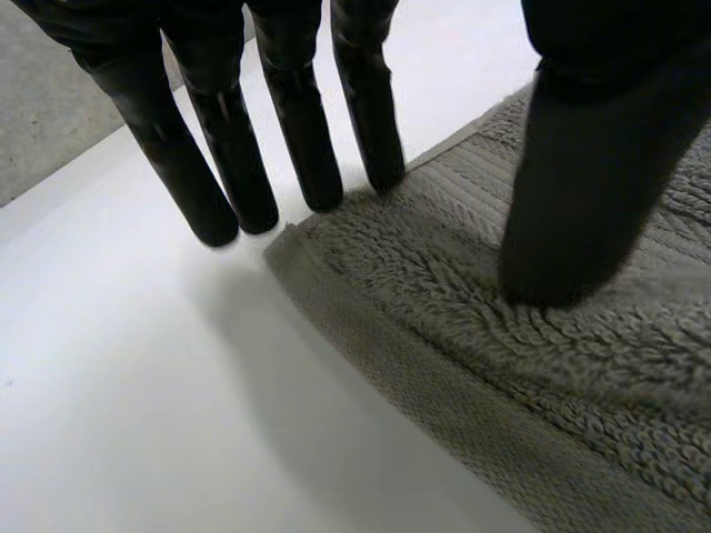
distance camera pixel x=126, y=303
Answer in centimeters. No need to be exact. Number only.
23
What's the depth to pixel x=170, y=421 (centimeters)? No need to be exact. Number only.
17
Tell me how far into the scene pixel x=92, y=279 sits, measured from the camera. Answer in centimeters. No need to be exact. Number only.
26
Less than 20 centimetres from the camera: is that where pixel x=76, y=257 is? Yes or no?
no
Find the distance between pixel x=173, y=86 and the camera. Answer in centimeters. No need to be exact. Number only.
53
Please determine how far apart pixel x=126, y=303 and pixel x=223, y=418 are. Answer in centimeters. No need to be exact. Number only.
11
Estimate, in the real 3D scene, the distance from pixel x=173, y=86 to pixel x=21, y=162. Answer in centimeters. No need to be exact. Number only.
19
